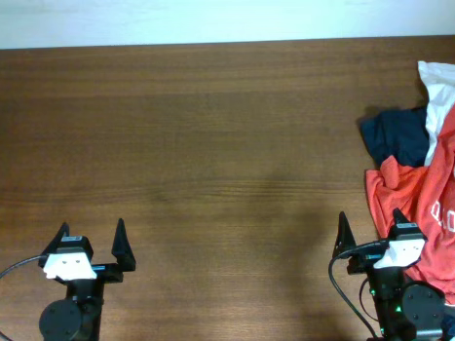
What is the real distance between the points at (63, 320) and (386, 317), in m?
0.469
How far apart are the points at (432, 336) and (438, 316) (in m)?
0.029
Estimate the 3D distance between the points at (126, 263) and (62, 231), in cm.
13.0
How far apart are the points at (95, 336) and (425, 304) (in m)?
0.474
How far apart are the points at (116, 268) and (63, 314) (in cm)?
14.9
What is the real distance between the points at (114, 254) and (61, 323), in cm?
14.0
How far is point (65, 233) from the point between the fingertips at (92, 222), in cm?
4.9
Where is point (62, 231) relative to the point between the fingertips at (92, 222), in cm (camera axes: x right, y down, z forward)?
-4.7, 1.4, -1.0
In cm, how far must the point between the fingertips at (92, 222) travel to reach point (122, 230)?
5.7
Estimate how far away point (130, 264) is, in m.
0.729
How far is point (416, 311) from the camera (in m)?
0.599
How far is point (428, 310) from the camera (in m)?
0.599
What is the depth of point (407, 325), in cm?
61.1
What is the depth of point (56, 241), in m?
0.737
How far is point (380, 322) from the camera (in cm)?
68.5
